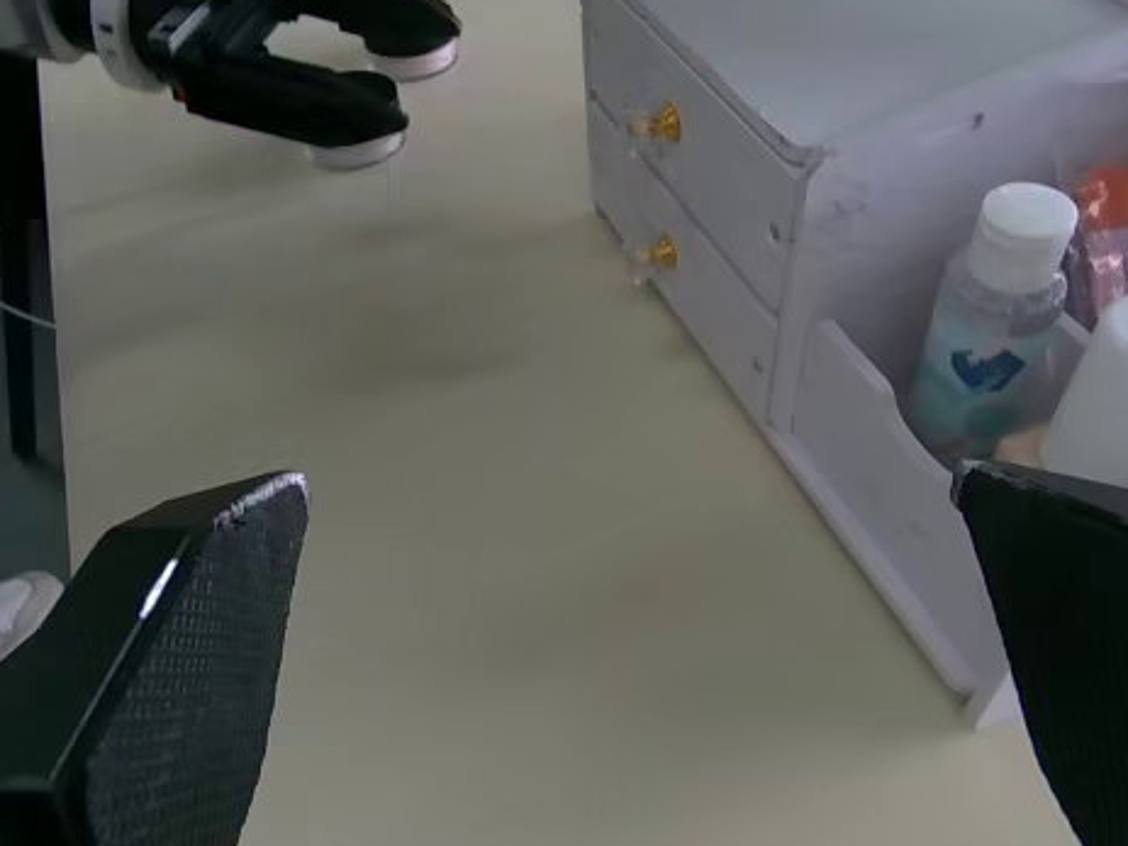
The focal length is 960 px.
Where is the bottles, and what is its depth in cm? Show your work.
Pixel: (995, 325)
Opposite edges: (937, 303), (1058, 339)
Size in the image = √((1058 - 937)² + (339 - 303)²) = 126 px
Physical size ≈ 3.3 cm
Distance = focal length × physical size / size in the image = 960 × 3.3 / 126 = 25.1 cm
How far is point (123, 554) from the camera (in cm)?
7.4
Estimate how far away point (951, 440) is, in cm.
28.4
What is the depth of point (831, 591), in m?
0.31
